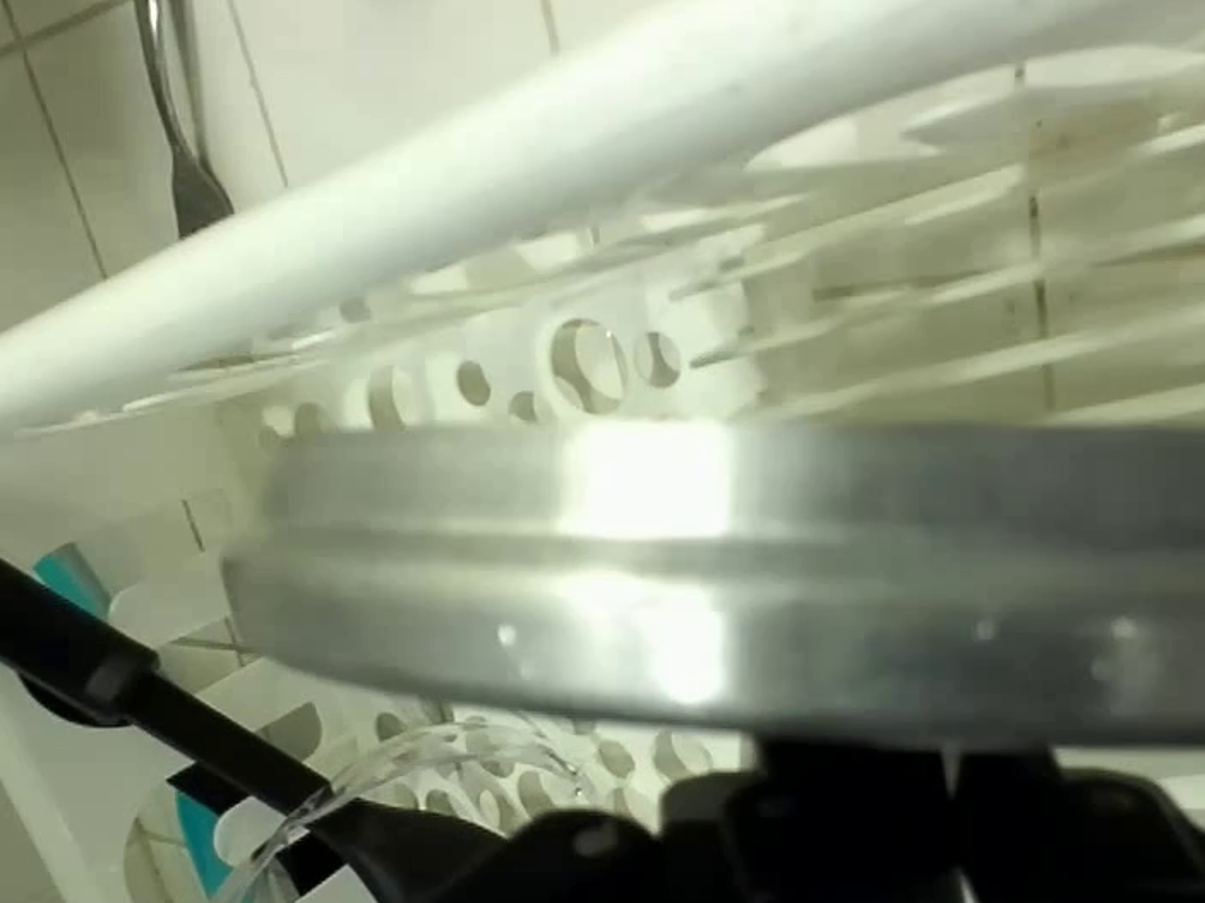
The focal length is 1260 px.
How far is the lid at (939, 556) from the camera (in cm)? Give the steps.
Actual size ≈ 2.4 cm
Endpoints: (936, 743), (942, 425)
Size in pixels = √((942 - 936)² + (743 - 425)²) = 318 px
Depth = focal length · actual size / size in pixels = 1260 · 2.4 / 318 = 9.5 cm
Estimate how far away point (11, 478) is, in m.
0.361
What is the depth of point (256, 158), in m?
0.378
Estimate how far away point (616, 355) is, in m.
0.311
